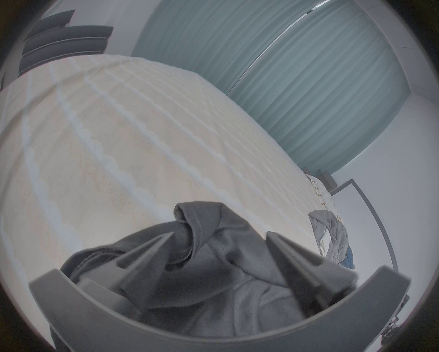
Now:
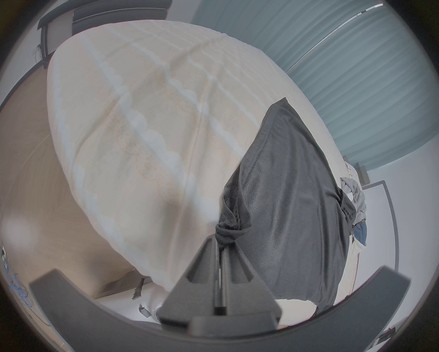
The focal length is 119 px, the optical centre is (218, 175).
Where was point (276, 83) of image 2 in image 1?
[186, 113]
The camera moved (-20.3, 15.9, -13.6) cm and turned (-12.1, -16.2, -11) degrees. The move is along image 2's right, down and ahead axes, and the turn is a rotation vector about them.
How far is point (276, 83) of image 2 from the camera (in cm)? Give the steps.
Match in image 1: (186, 113)
Lens distortion: too large to triangulate
Depth ≈ 36.9 cm
